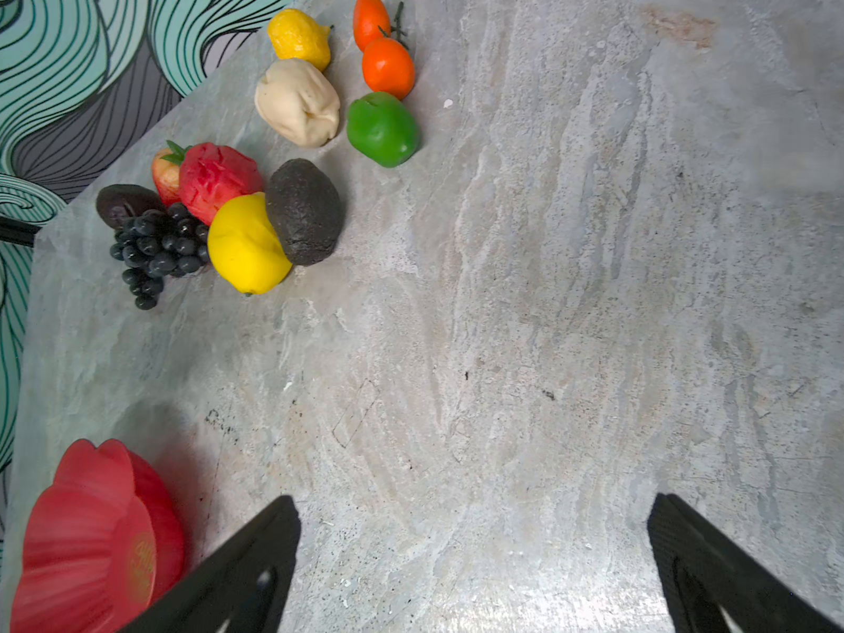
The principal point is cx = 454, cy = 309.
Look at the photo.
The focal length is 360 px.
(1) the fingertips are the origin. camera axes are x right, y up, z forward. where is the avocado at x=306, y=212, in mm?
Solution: (-133, 125, 191)
